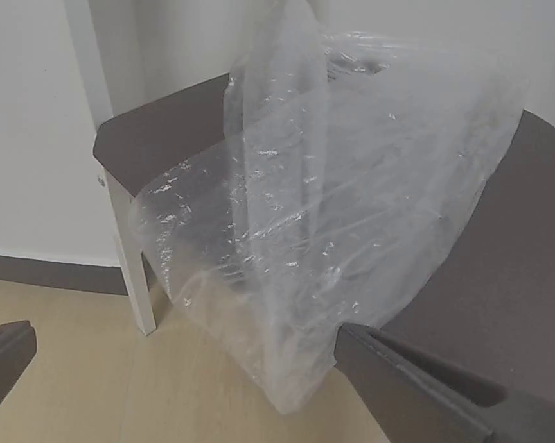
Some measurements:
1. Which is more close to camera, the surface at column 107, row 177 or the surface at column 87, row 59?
surface at column 87, row 59
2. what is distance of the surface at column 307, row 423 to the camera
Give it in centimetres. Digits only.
50.6
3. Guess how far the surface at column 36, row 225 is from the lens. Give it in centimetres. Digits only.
47.5
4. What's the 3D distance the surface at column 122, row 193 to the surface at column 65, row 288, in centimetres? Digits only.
40.3
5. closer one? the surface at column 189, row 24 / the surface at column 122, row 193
surface at column 122, row 193
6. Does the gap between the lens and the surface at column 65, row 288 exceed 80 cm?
no
